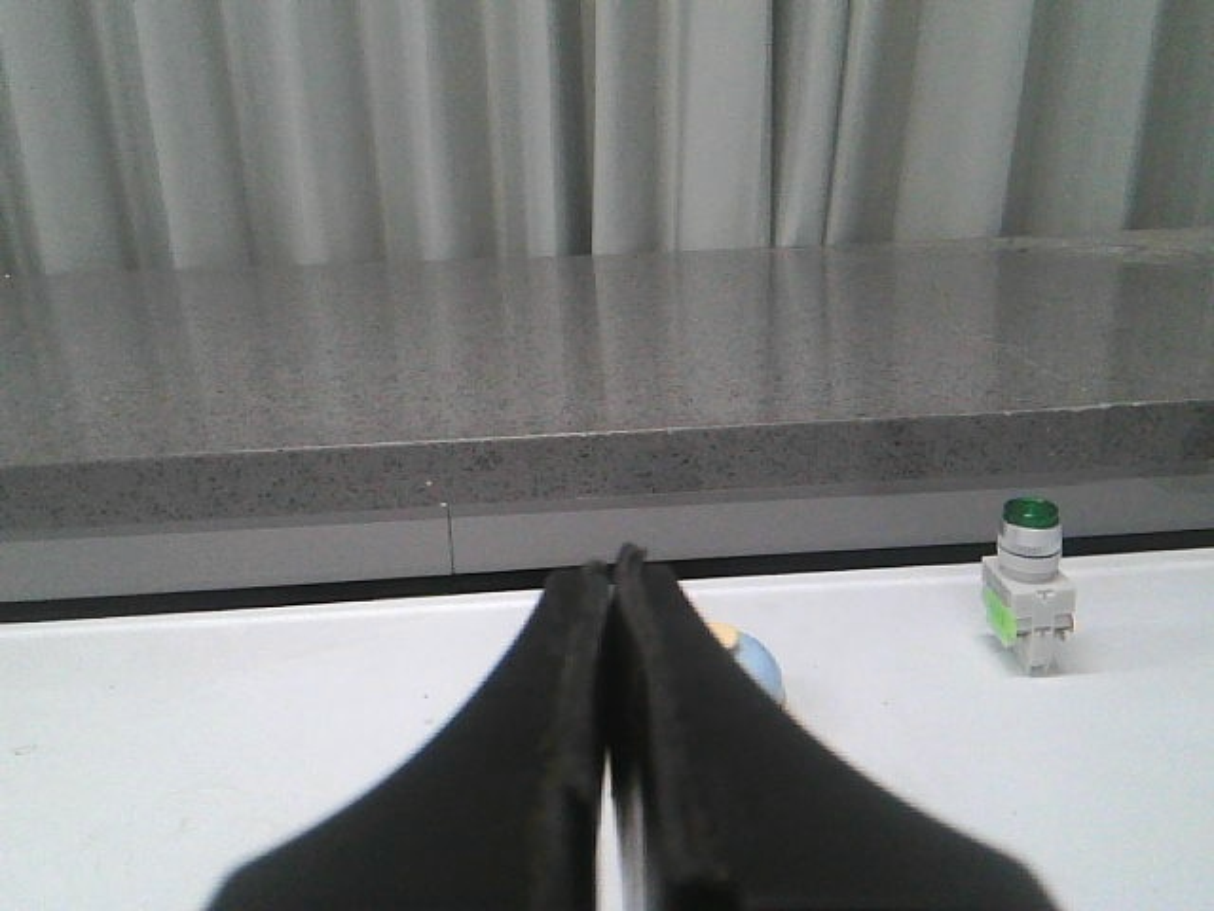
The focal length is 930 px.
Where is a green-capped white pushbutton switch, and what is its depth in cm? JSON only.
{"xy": [1029, 593], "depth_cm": 43.4}
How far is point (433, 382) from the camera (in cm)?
61.9
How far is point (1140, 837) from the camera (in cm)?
35.1
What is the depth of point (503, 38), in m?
1.077
